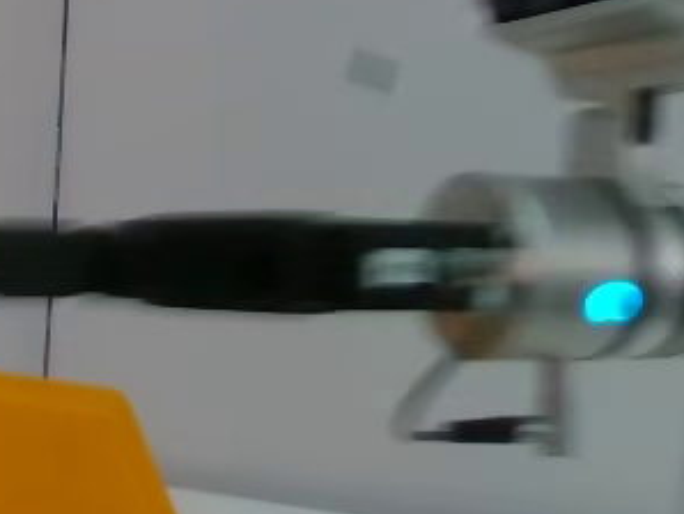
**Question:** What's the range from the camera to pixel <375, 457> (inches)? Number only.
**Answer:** 33.4

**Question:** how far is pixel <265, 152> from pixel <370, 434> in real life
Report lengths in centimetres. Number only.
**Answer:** 18.4

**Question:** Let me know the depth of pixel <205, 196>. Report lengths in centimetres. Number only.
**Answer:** 86.8

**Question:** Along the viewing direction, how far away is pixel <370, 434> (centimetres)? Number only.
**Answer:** 84.8

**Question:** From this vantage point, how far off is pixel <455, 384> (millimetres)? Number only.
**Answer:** 832

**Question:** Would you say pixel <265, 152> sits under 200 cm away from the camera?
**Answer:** yes

